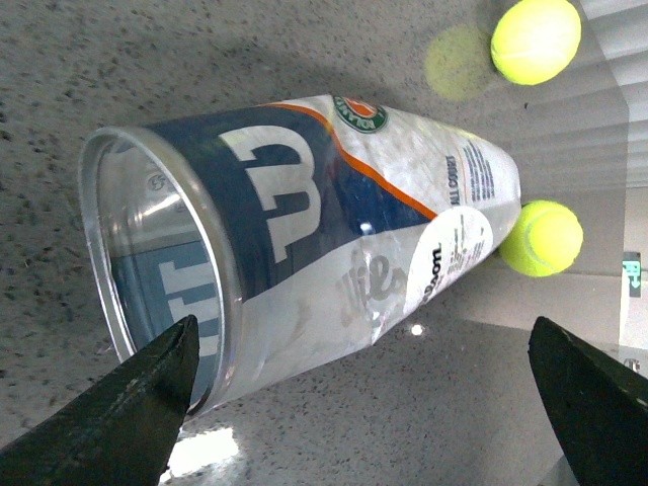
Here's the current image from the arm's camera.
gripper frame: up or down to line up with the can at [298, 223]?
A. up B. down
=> A
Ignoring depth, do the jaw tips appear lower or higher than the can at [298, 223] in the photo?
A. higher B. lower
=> B
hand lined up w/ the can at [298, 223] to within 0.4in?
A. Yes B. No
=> B
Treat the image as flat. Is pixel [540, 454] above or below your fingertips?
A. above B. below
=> B
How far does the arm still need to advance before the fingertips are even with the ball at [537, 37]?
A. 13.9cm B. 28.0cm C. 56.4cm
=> B
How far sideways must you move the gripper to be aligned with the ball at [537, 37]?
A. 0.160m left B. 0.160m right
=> B
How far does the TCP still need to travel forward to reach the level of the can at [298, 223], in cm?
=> 1.7cm.
